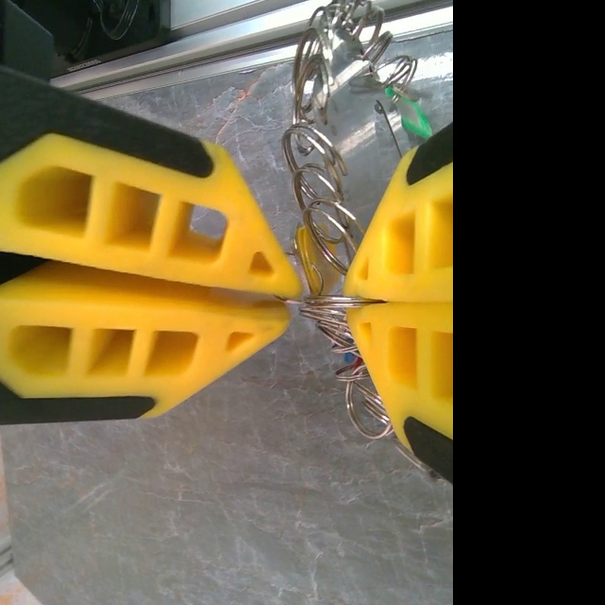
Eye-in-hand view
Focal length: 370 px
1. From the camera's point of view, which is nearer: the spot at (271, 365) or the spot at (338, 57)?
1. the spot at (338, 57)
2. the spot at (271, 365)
1.
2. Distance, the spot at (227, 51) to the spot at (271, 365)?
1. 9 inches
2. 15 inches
1.
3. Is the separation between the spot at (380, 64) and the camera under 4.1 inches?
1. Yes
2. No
2.
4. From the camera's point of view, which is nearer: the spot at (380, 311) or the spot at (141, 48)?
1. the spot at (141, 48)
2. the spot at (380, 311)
2.
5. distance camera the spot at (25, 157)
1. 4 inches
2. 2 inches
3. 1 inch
2.
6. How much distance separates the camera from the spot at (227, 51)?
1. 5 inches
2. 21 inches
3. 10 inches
3.
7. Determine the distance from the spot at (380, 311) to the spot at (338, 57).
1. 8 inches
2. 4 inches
1.
